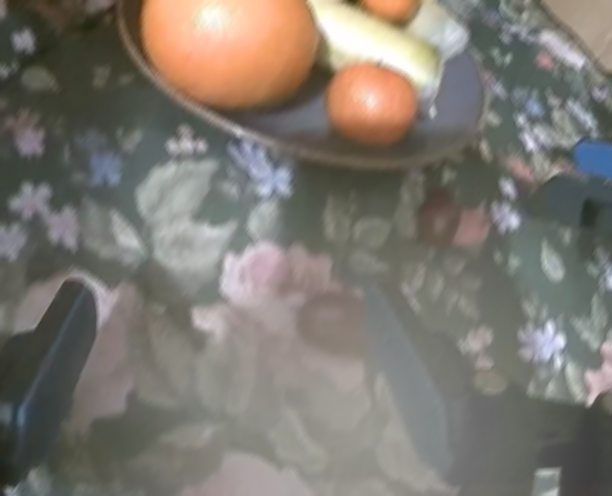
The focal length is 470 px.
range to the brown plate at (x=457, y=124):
0.209 meters
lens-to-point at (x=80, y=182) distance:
0.153 meters
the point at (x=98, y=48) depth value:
0.183 meters
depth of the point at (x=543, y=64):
0.311 meters
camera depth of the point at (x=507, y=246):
0.196 meters
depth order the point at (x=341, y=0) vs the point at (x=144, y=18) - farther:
The point at (x=341, y=0)
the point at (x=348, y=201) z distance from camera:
0.187 meters
